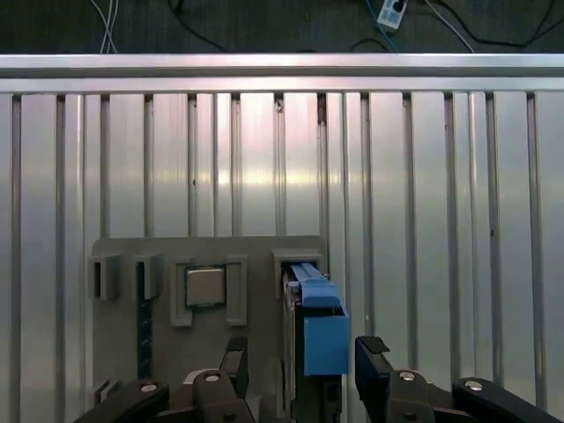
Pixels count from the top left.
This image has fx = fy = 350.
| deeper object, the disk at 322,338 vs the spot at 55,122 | The spot at 55,122 |
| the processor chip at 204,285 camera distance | 30 cm |
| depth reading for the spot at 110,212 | 32 cm |
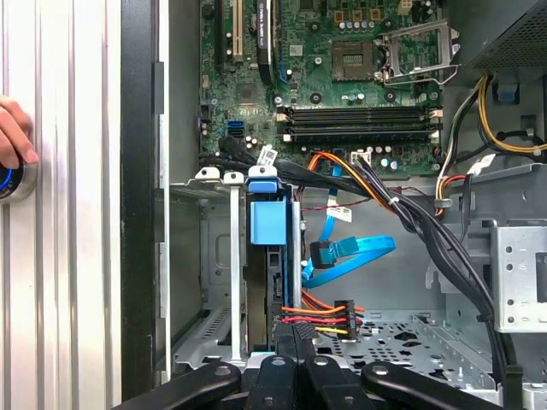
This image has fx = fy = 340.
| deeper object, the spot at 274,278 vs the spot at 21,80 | The spot at 21,80 |
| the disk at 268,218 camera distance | 21 cm |
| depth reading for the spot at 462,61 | 31 cm |
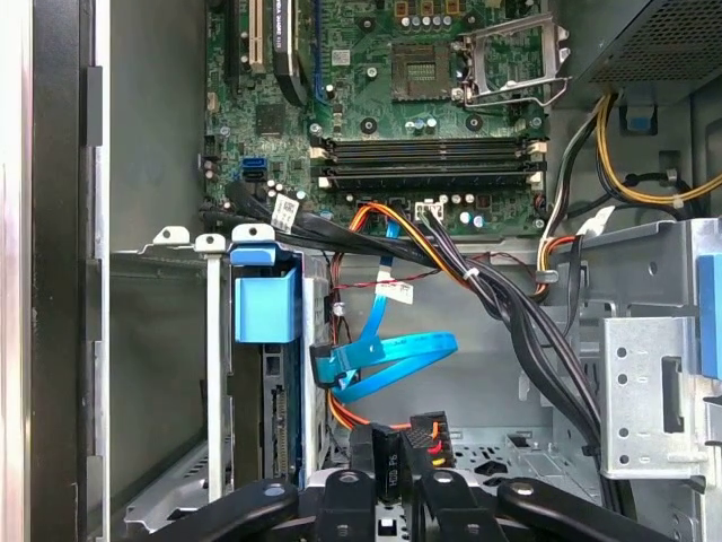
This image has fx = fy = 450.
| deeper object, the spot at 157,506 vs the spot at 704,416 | The spot at 157,506 |
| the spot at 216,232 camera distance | 31 cm |
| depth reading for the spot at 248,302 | 18 cm |
